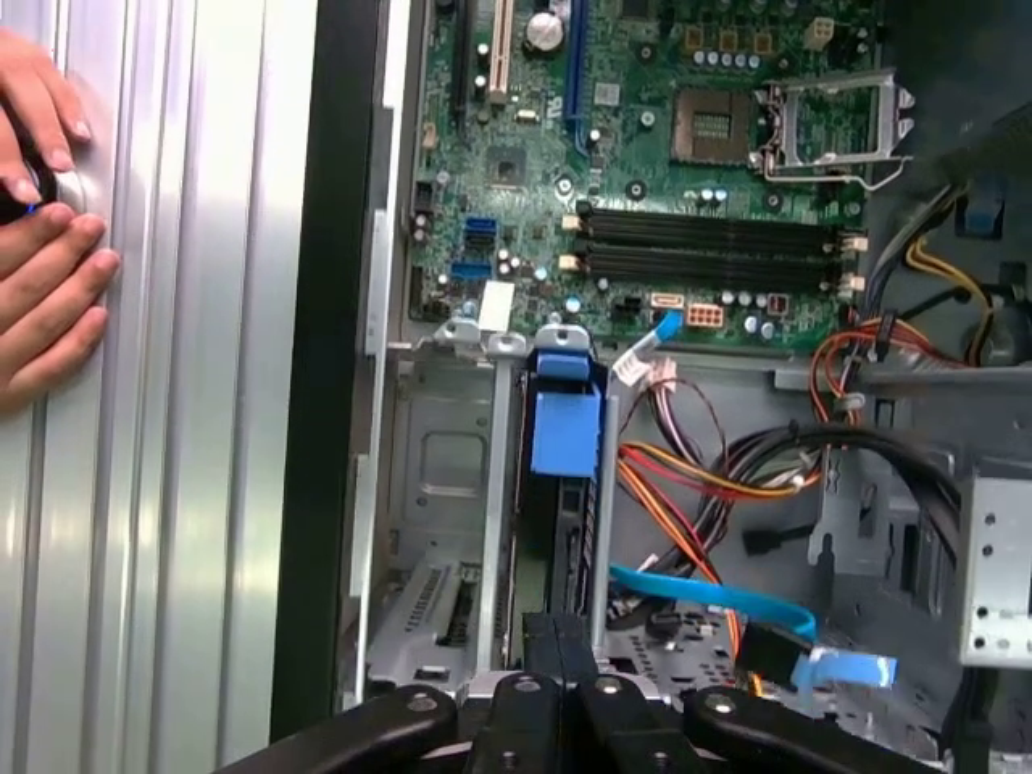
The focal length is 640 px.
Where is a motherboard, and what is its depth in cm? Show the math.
Pixel: (597, 192)
Edges: (418, 158), (833, 177)
Size in the image = sqrt((833 - 418)^2 + (177 - 158)^2) = 415 px
Actual size ≈ 22.2 cm
Depth = focal length * actual size / size in the image = 640 * 22.2 / 415 = 34.2 cm
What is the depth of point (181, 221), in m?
0.366
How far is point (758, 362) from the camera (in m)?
0.357
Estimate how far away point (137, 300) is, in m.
0.367
